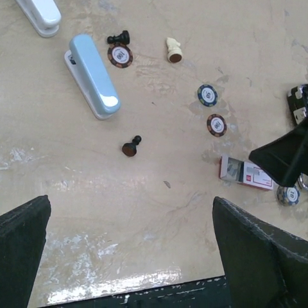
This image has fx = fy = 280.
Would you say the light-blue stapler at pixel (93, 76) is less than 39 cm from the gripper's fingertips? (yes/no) yes
